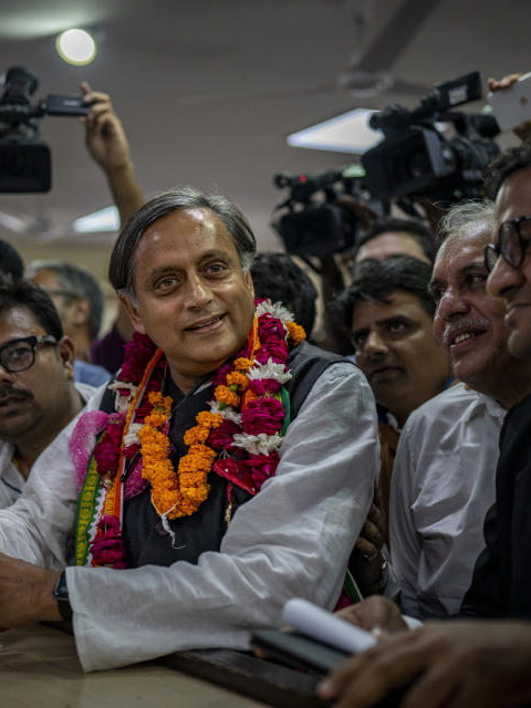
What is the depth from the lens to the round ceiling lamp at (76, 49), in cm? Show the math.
Edge pixels: (55, 46), (97, 46)
Physical size across the view ≈ 22.5 cm
Size in the image = 97 - 55 = 42 px
Focal length ≈ 850 px
Depth = focal length × physical size / size in the image = 850 × 22.5 / 42 = 455.4 cm
